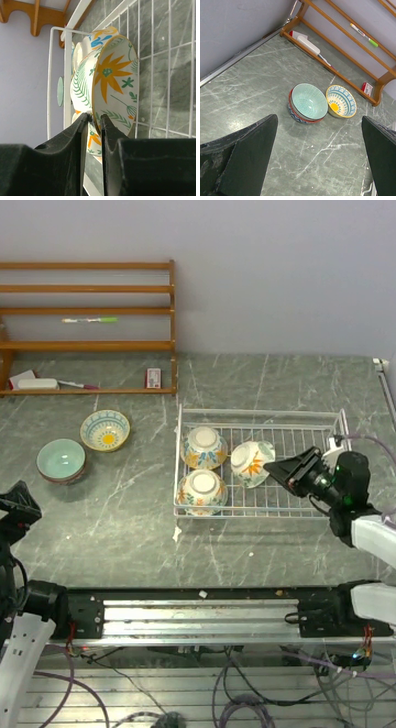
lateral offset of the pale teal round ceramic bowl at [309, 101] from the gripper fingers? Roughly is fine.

4cm left

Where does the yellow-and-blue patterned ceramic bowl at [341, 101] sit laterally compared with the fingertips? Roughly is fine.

7cm right

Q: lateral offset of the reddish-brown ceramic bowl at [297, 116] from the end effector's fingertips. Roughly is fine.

6cm left

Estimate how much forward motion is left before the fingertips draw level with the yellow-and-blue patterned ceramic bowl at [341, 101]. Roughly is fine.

28cm

